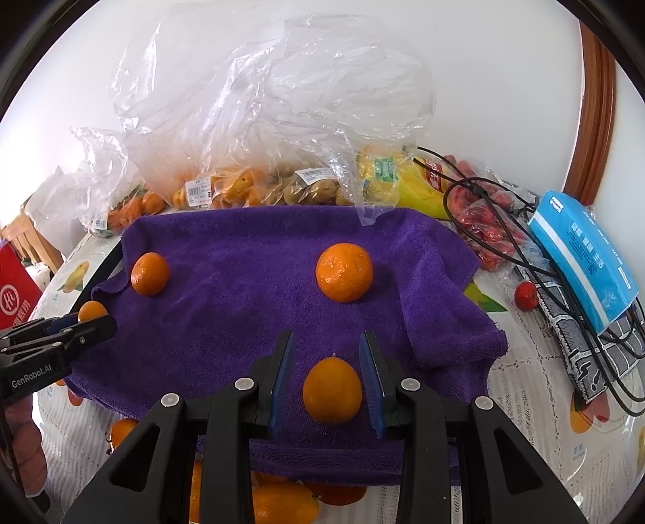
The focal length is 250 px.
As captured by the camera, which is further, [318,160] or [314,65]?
[318,160]

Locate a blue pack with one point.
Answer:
(585,266)

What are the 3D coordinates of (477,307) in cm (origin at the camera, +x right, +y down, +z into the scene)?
(9.5, 2.2, 13.7)

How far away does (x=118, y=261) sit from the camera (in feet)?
0.71

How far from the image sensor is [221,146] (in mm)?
239

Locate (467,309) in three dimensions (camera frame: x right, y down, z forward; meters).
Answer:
(0.087, 0.022, 0.136)

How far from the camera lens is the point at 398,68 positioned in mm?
122

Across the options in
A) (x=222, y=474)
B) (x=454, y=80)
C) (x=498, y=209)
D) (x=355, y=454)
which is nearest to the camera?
(x=222, y=474)

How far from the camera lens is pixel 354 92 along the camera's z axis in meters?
0.18

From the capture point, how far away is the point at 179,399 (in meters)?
0.06

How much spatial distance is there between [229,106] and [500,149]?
1.341ft

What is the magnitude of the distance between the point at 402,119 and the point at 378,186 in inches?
3.41

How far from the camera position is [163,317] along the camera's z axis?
181 mm

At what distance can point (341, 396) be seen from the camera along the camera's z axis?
0.11 m

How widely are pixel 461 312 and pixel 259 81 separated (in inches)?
9.63

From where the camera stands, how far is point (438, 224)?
204 millimetres

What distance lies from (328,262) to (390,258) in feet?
0.22

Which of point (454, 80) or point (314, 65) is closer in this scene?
point (314, 65)
